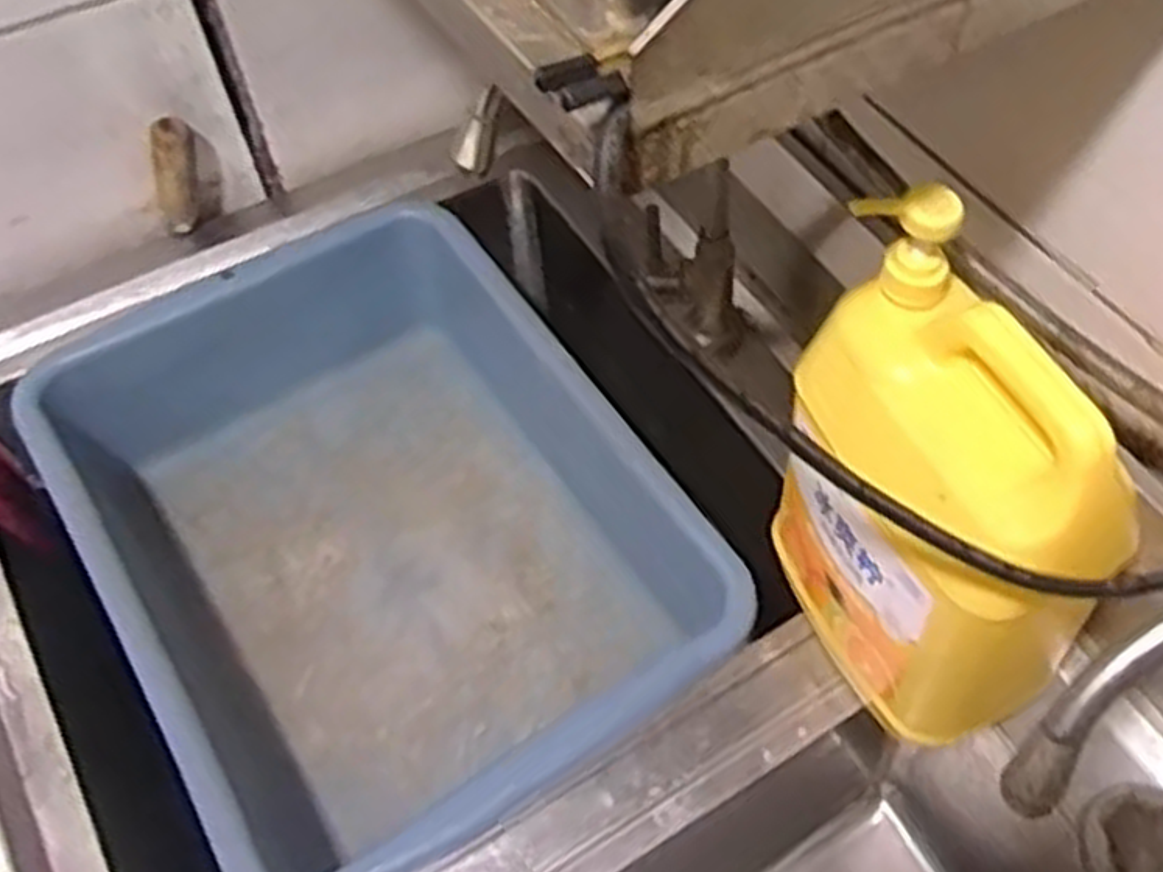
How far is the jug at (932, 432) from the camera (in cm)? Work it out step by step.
Edges: (943, 183), (943, 745)
Physical span ≈ 30.8 cm
Apparent span = 745 − 183 = 562 px
Focal length ≈ 1160 px
Distance from the camera = focal length × physical span ÷ apparent span = 1160 × 30.8 ÷ 562 = 63.6 cm
